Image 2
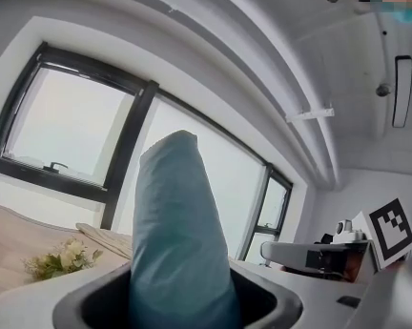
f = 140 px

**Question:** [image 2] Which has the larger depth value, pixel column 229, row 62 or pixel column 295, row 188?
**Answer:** Pixel column 295, row 188, I'd say.

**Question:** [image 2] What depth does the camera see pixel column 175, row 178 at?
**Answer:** I'd estimate 10.6 cm.

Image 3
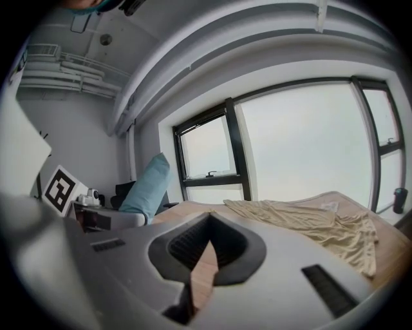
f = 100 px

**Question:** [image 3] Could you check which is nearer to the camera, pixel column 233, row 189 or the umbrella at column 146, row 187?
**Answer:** The umbrella at column 146, row 187 is the nearer one.

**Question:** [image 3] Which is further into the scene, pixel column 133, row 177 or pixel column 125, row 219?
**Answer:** Looks like pixel column 133, row 177.

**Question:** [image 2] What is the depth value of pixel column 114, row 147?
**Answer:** 89.9 cm.

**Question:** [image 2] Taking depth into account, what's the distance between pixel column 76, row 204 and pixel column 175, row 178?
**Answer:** I'd say 104.4 cm.

